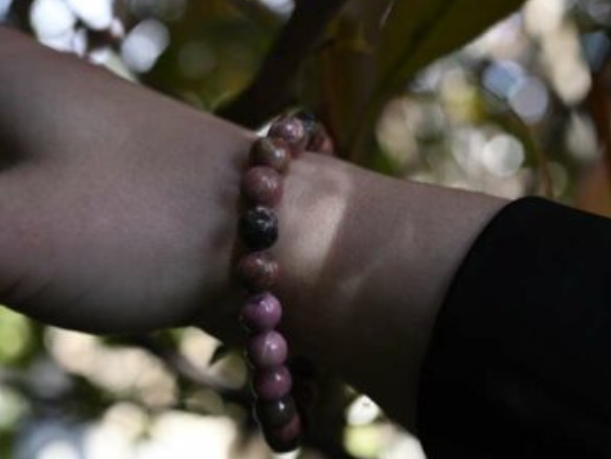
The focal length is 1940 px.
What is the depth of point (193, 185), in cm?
42.1
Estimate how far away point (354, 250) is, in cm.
40.6
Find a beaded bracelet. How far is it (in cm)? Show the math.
Pixel: (266, 273)
Endpoints: (270, 444), (277, 119)
Apparent span = sqrt((277 - 270)^2 + (444 - 119)^2) = 325 px
True span: about 6.8 cm
Distance from the camera = focal length * true span / apparent span = 1940 * 6.8 / 325 = 40.6 cm
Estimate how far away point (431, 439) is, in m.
0.393
